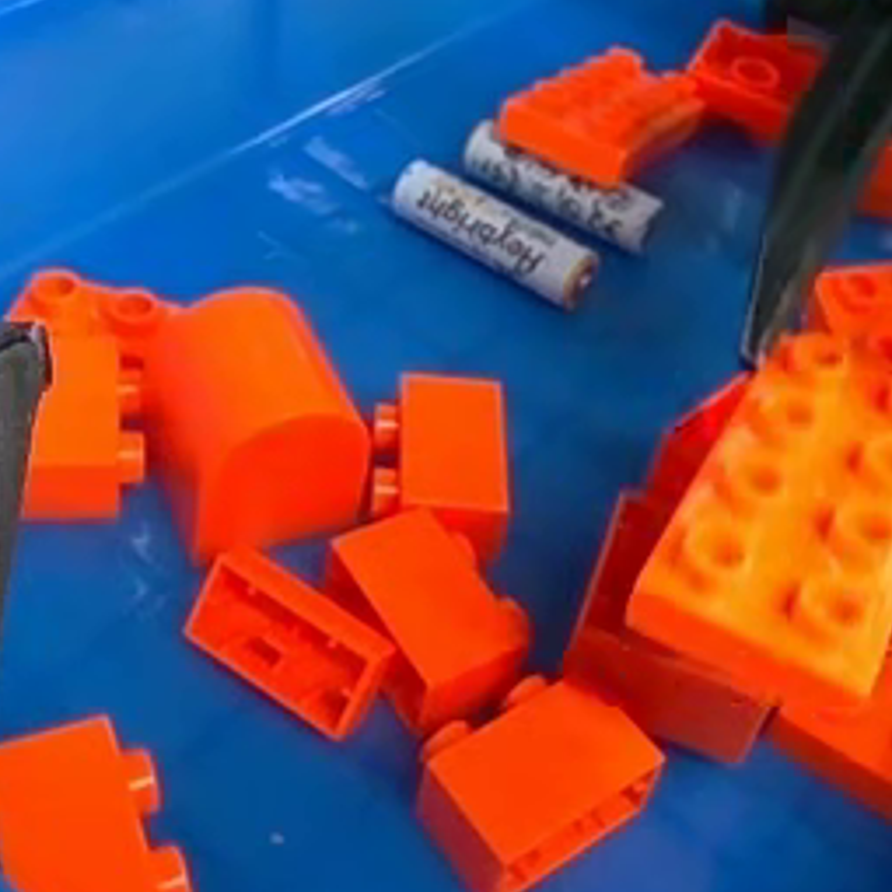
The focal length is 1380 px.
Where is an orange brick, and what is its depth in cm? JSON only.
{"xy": [522, 792], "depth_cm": 19.4}
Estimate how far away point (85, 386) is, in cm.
24.0
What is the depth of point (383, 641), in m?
0.213
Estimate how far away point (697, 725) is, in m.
0.211
